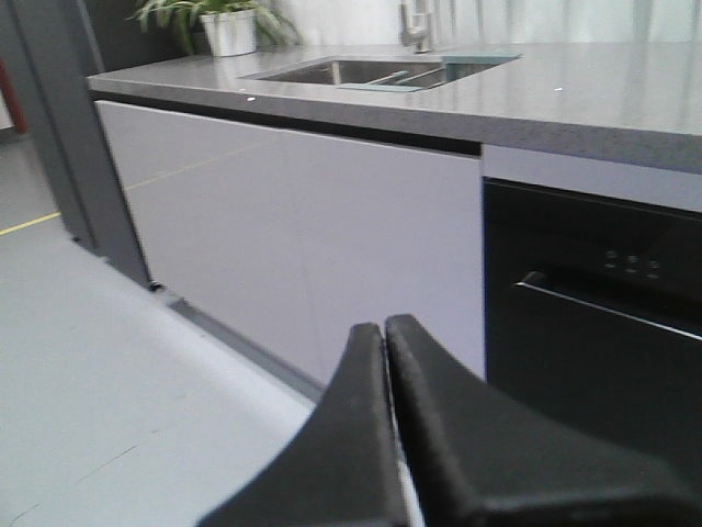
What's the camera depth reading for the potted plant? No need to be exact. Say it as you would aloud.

One hundred seventy centimetres

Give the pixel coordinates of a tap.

(419, 20)

